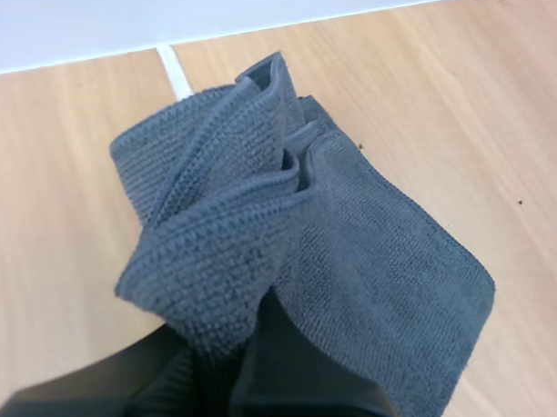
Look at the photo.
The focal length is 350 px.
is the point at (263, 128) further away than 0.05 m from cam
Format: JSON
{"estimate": true}
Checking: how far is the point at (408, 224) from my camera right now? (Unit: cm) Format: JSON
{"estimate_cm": 20.5}
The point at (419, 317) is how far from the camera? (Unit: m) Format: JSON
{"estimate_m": 0.182}
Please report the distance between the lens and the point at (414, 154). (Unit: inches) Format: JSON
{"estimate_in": 10.3}
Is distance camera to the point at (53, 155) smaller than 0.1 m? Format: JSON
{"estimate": false}
